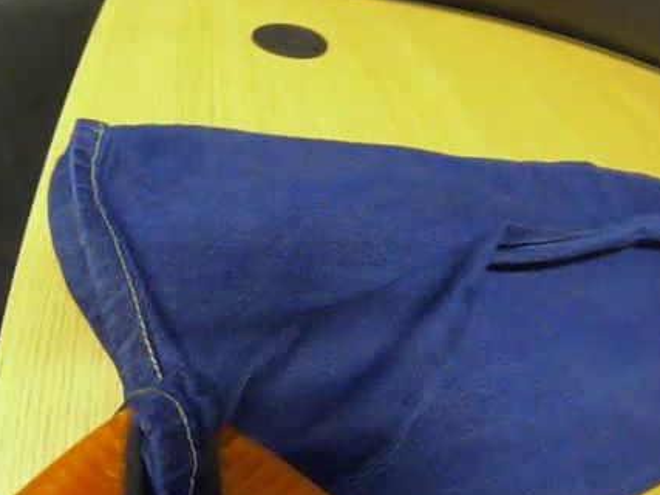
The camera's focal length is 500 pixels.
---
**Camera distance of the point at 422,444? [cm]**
about 15.3 centimetres

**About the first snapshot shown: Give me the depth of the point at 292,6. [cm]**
about 36.4 centimetres

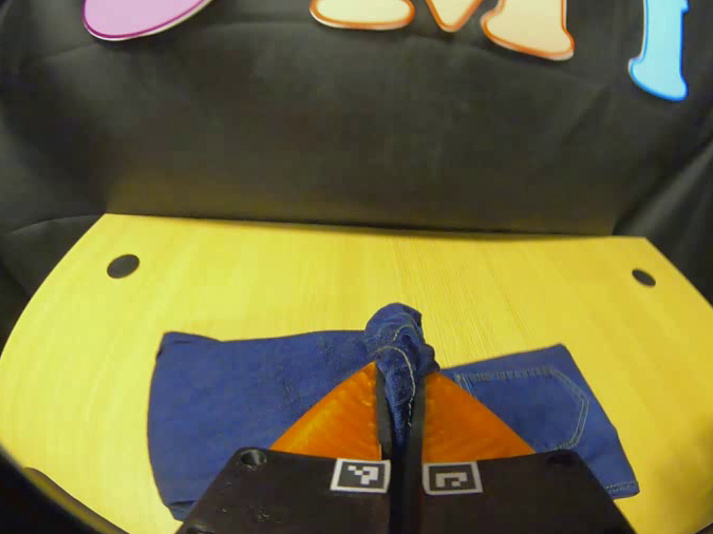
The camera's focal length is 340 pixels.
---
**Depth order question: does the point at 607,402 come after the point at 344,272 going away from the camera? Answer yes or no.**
no

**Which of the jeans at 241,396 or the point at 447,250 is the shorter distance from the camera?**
the jeans at 241,396

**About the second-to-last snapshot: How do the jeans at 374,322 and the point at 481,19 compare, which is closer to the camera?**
the jeans at 374,322

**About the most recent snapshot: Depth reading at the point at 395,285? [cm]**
about 37.1 centimetres

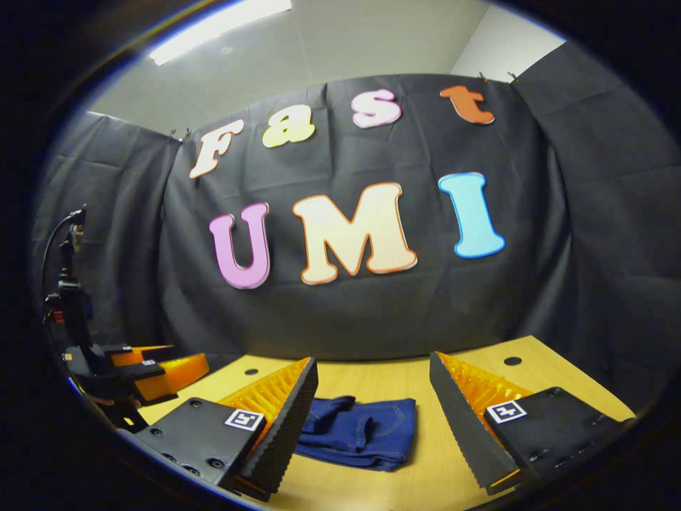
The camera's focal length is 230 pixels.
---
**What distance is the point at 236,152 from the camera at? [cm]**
about 84.9 centimetres

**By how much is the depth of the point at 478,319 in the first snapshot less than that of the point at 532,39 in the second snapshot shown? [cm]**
7.0 centimetres

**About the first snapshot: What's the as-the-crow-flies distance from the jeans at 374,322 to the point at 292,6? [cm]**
about 31.6 centimetres

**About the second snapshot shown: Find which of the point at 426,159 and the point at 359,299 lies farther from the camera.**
the point at 426,159

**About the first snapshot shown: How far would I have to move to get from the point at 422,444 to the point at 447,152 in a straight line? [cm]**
about 19.1 centimetres

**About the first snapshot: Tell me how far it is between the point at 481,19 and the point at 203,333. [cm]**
about 46.0 centimetres

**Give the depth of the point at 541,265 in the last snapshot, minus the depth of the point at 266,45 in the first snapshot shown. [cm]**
21.3 centimetres

